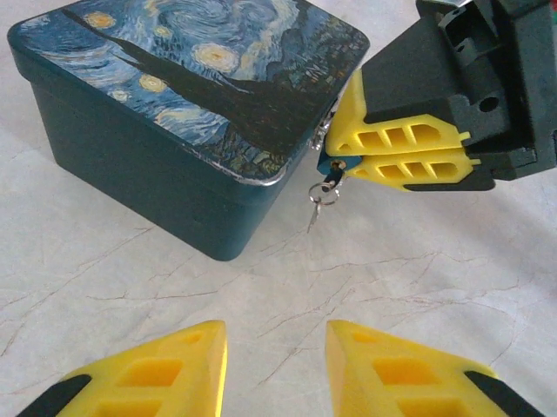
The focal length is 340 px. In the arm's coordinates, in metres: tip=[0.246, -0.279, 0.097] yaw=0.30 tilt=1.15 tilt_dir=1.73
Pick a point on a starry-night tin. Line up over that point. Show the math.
Starry-night tin: pixel (184, 106)
Spot straight below the gripper: (221, 393)
Error right in the image ≈ -0.040 m
Error up in the image ≈ 0.092 m
Image right, in the arm's axes = (cos(yaw), sin(yaw)) = (cos(0.30), sin(0.30)) = (0.955, 0.296)
Image up, in the arm's axes = (-sin(yaw), cos(yaw)) = (-0.296, 0.955)
Move = error right * image right + error up * image up = -0.040 * (0.955, 0.296) + 0.092 * (-0.296, 0.955) = (-0.065, 0.076) m
New position = tip + move = (0.246, -0.279) + (-0.065, 0.076) = (0.181, -0.203) m
Distance to move = sqrt((-0.065)^2 + 0.076^2) = 0.100 m
Lined up before moving (within 0.02 m)? 0.100 >= 0.02, so no
